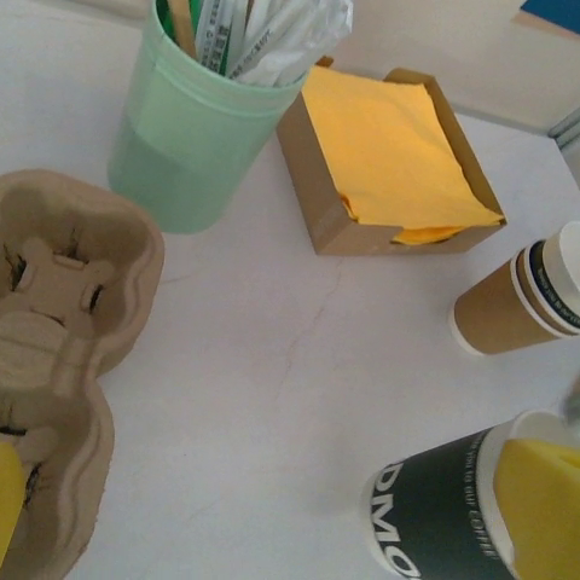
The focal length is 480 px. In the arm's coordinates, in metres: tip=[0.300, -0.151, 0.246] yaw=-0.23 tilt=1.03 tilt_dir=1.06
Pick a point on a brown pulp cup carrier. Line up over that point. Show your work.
Brown pulp cup carrier: pixel (51, 260)
Going straight down, the gripper lands at: (93, 526)
Offset right in the picture ≈ -0.054 m
Offset up in the picture ≈ 0.143 m
Picture right, in the arm's axes = (cos(yaw), sin(yaw)) = (cos(-0.23), sin(-0.23)) = (0.974, -0.228)
Picture up, in the arm's axes = (-sin(yaw), cos(yaw)) = (0.228, 0.974)
Move = offset right × picture right + offset up × picture up = -0.054 × (0.974, -0.228) + 0.143 × (0.228, 0.974) = (-0.020, 0.152) m
New position = tip + move = (0.300, -0.151) + (-0.020, 0.152) = (0.280, 0.001) m
Length of the move = √((-0.020)² + 0.152²) = 0.153 m
Lined up to begin with (within 0.02 m)? 0.153 ≥ 0.02, so no
